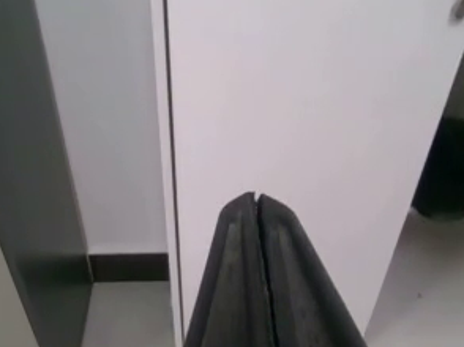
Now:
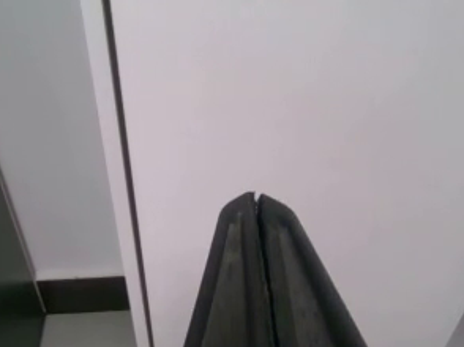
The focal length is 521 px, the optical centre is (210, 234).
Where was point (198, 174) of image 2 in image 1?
[214, 178]
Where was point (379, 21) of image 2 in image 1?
[312, 101]
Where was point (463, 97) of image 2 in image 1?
[364, 140]
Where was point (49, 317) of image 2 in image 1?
[96, 285]
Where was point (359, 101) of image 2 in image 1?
[305, 141]
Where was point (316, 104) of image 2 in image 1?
[281, 142]
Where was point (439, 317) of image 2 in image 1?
[370, 277]
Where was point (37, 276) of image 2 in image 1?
[89, 251]
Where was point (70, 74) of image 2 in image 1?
[127, 104]
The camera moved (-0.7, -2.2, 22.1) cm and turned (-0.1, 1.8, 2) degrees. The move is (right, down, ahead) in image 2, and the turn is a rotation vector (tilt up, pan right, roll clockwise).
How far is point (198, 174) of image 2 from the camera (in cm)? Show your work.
Match in image 1: (214, 178)
Lens distortion: small
Corrected for the turn = (214, 178) rotated by (0.1, -1.8, -2) degrees = (196, 177)
Parallax in y = 177 - 174 = 3 px, too small to triangulate
Depth ~ 29.5 cm
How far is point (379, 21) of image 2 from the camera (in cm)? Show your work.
Match in image 1: (312, 101)
Lens distortion: small
Corrected for the turn = (312, 101) rotated by (0.1, -1.8, -2) degrees = (290, 98)
Parallax in x = 290 - 379 = -89 px
Pixels from centre = 290 - 210 = 80 px
Depth = (focal length * move right - pixels from centre * move ahead) / parallax = (521 * (-0.7) - 80 * 22.1) / (-89) = (-364.7 - 1768) / (-89) = -2132.7 / (-89) = 24.0 cm
